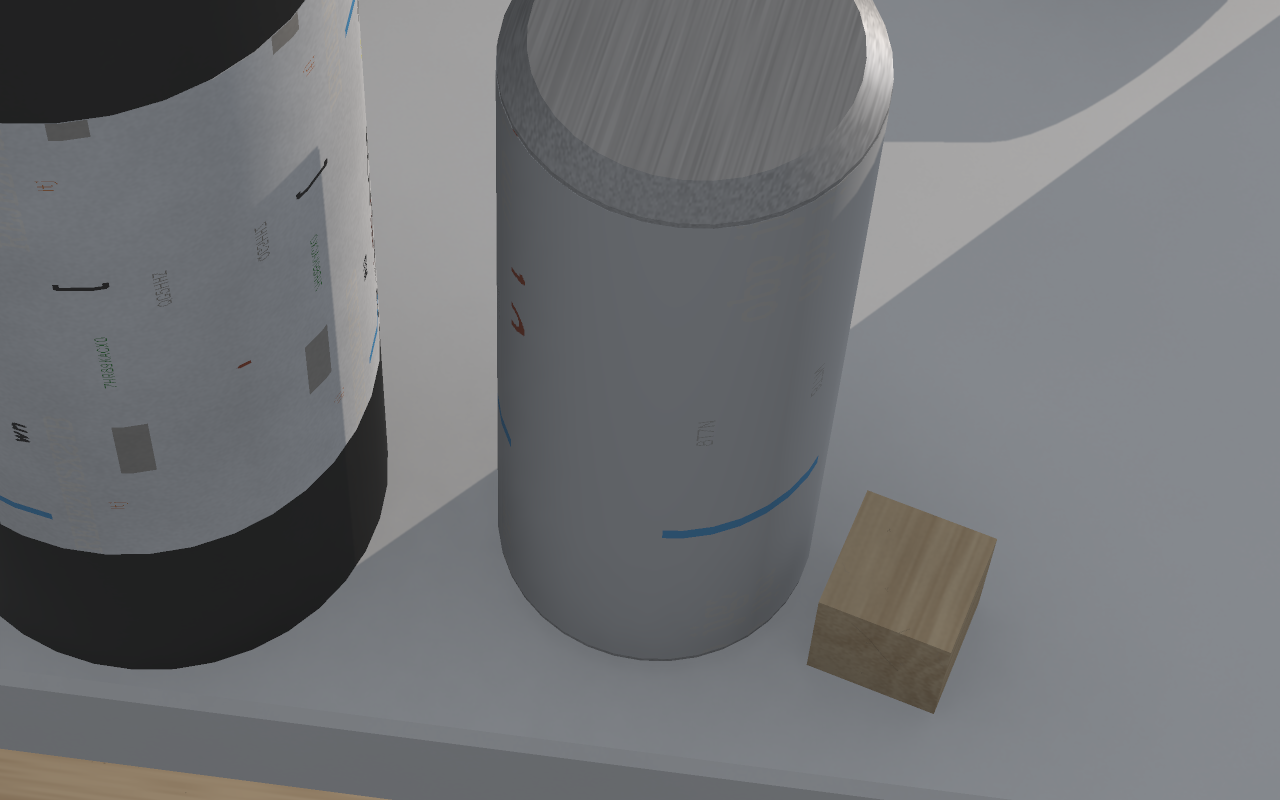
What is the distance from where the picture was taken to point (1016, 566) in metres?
0.509

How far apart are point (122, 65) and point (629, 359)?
0.089 m

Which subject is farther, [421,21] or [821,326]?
[421,21]

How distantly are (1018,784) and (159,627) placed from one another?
0.141m

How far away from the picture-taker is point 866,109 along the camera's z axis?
39.3 centimetres

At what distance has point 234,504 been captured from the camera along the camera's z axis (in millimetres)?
454

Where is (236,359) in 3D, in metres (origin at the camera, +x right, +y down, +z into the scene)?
(-0.057, -0.006, 0.423)

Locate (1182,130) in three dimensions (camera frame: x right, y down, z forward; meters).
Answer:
(0.101, -0.050, 0.558)

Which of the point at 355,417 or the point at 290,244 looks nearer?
the point at 290,244

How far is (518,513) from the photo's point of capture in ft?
1.565

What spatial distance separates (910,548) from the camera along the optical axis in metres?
0.484

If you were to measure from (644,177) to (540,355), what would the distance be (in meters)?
0.052

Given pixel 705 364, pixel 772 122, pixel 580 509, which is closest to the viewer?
pixel 772 122

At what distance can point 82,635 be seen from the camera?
485 millimetres

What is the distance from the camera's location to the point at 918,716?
1.620 ft

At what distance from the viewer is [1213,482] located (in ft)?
1.703

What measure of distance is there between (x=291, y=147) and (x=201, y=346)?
0.118 ft
